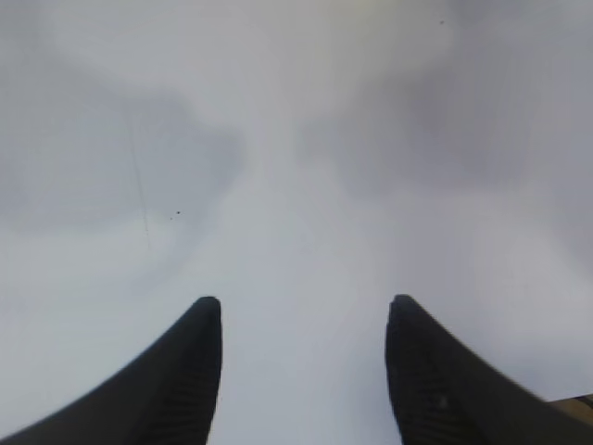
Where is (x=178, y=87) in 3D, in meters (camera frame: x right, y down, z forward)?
(-0.058, -0.059, 0.225)

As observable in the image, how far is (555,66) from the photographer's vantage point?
0.845ft

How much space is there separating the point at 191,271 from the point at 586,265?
228mm

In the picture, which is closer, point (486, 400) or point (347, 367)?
point (486, 400)

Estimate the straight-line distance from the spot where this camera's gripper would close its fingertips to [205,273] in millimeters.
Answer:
125

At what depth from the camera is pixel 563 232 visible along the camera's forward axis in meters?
0.27

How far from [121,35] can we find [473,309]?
0.23 m

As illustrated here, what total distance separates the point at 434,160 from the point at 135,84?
15.9cm

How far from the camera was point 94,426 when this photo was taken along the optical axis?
0.214 feet

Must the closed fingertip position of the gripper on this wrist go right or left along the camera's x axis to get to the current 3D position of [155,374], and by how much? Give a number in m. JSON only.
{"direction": "left", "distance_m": 0.028}

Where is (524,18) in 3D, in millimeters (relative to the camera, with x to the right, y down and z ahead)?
(125, -104, 252)

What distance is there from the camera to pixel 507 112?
255mm

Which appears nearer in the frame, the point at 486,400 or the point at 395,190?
the point at 486,400

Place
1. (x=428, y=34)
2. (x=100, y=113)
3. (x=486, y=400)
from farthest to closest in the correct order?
(x=428, y=34), (x=100, y=113), (x=486, y=400)

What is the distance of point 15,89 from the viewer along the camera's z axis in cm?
21.3

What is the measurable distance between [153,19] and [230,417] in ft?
0.67

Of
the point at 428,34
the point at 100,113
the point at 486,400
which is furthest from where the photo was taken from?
the point at 428,34

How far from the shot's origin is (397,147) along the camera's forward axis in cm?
24.6

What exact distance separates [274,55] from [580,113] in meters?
0.18

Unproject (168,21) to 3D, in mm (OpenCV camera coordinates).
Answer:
(-62, -90, 222)

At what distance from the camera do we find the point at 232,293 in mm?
237

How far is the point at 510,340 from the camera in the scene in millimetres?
268

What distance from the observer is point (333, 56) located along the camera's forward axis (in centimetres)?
23.7

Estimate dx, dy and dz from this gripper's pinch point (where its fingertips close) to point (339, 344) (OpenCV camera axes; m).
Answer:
(0.021, 0.039, 0.130)

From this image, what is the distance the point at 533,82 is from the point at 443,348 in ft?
0.72

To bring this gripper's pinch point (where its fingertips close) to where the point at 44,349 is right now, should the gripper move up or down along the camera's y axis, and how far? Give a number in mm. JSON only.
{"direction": "down", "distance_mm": 34}
